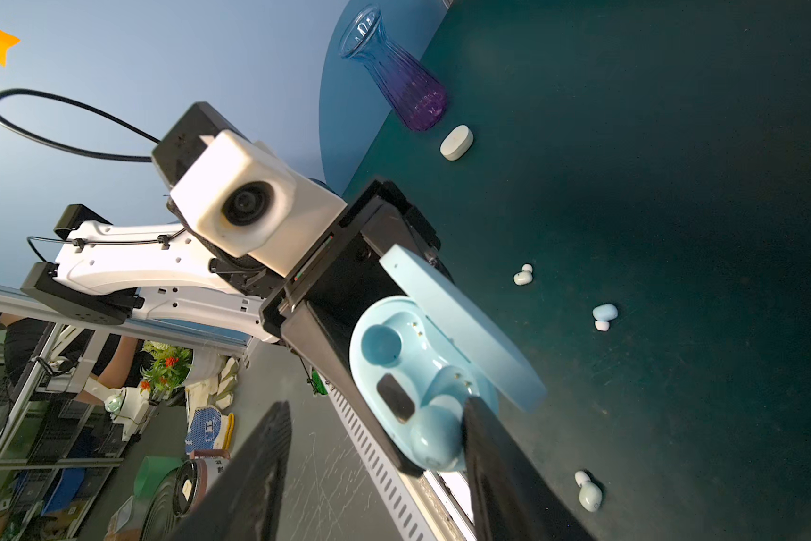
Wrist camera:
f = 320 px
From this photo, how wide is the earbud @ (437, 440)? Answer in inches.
0.6 in
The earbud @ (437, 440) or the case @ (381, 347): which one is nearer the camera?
The earbud
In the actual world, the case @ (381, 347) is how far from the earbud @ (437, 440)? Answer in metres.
0.033 m
